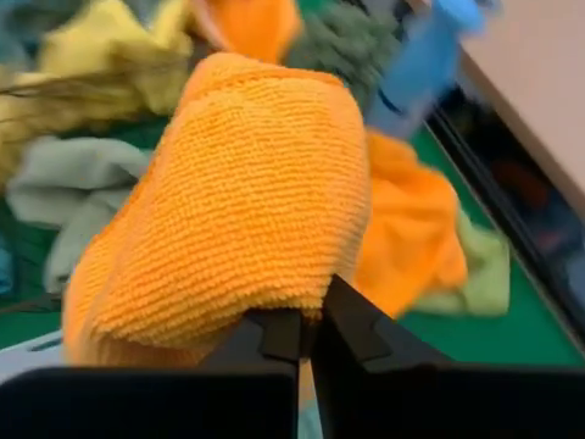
| depth at point (307,271) | 8 cm. |
| estimated depth of point (475,260) | 46 cm. |
| which farther point (341,140) or point (246,311) | Point (341,140). |
| depth at point (28,172) | 37 cm. |
| point (207,231) observed depth | 8 cm. |
| distance from camera to point (453,160) | 56 cm. |
